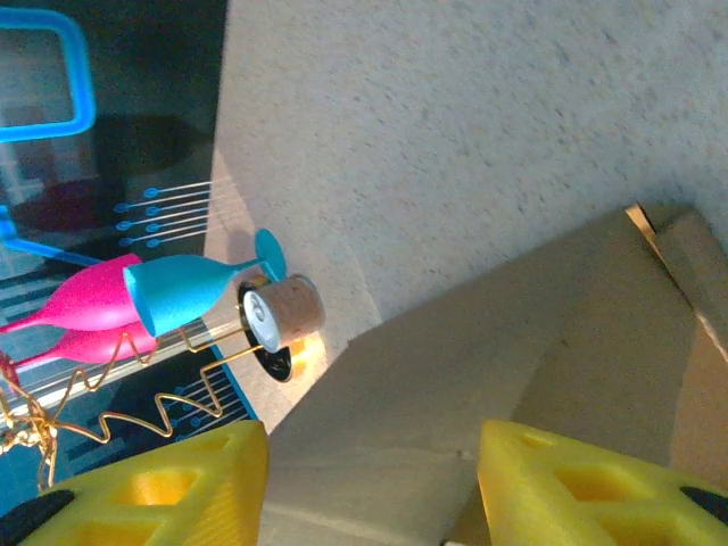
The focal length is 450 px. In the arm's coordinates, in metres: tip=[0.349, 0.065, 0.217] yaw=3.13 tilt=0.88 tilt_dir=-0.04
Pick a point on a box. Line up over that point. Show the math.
Box: pixel (580, 340)
Going straight down, the gripper lands at: (670, 249)
Offset right in the picture ≈ 0.000 m
Offset up in the picture ≈ -0.016 m
Picture right, in the arm's axes = (cos(yaw), sin(yaw)) = (cos(3.13), sin(3.13)) = (-1.000, 0.012)
Picture up, in the arm's axes = (-sin(yaw), cos(yaw)) = (-0.012, -1.000)
Move = offset right · picture right + offset up · picture up = 0.000 · (-1.000, 0.012) + (-0.016) · (-0.012, -1.000) = (0.000, 0.016) m
Target = tip + move = (0.349, 0.065) + (0.000, 0.016) = (0.349, 0.081) m
Distance to move = √(0.000² + 0.016²) = 0.016 m
Lined up before the move (within 0.02 m)? 0.016 < 0.02, so yes
